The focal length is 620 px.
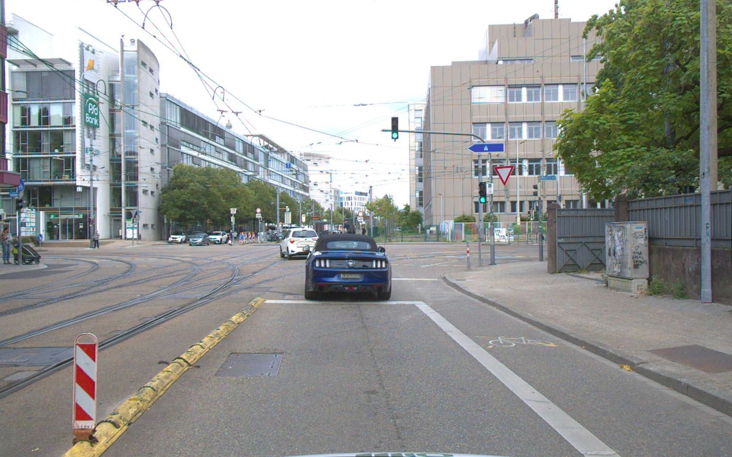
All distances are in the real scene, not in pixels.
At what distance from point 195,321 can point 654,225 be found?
9119 mm

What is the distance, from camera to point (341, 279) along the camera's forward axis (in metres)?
12.4

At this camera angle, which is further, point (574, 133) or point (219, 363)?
point (574, 133)

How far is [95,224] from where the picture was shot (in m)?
66.8

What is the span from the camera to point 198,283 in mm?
17634

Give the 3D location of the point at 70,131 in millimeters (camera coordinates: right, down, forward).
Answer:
(-37026, -10912, 75574)

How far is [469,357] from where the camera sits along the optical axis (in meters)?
7.45

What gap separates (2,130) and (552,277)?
23.8m

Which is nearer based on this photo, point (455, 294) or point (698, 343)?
point (698, 343)

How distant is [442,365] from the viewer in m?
7.01

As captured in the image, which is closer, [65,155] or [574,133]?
[574,133]

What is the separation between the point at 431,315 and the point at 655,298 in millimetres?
4117

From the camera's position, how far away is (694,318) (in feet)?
29.9

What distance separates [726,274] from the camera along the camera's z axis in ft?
33.4

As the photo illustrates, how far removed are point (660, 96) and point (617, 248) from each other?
10301 mm

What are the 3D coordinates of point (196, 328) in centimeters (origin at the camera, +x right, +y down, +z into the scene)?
(-269, 152, 945)

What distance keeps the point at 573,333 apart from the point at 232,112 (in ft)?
49.2

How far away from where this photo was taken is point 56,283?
18471 mm

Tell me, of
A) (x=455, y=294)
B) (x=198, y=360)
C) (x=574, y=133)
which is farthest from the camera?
(x=574, y=133)

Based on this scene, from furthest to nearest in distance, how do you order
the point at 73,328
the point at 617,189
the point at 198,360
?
the point at 617,189 > the point at 73,328 > the point at 198,360

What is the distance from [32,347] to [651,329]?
8332 mm

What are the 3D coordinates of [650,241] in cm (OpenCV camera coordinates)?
(563, 32, 1245)

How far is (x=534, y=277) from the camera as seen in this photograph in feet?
55.6
